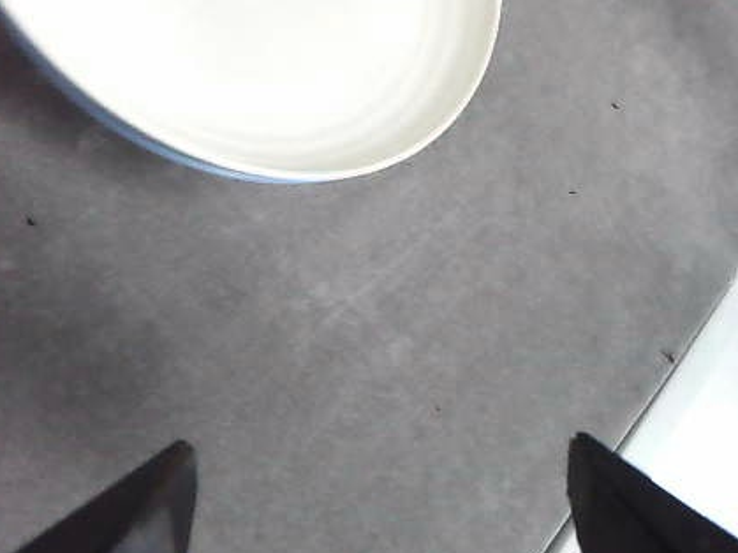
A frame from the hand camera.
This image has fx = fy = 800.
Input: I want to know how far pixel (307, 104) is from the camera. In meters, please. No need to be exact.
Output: The depth is 0.35 meters.
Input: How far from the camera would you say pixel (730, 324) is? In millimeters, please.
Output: It's 469 millimeters away.
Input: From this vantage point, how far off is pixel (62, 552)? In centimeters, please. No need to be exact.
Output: Estimated at 9 centimeters.
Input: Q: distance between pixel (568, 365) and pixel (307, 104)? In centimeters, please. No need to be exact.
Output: It comes to 19 centimeters.
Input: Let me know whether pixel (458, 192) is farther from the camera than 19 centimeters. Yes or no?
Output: yes
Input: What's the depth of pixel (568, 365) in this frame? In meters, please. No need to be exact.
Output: The camera is 0.41 meters from pixel (568, 365).
